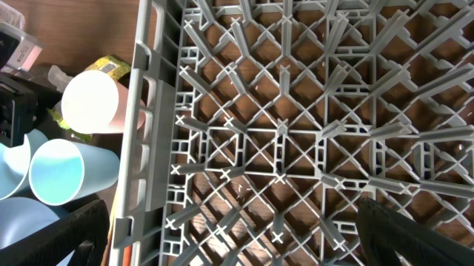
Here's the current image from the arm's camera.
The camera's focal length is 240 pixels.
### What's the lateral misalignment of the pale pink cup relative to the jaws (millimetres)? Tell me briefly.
165 millimeters to the left to line up with the pale pink cup.

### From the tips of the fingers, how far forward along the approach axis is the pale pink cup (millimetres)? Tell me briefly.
It's 202 millimeters.

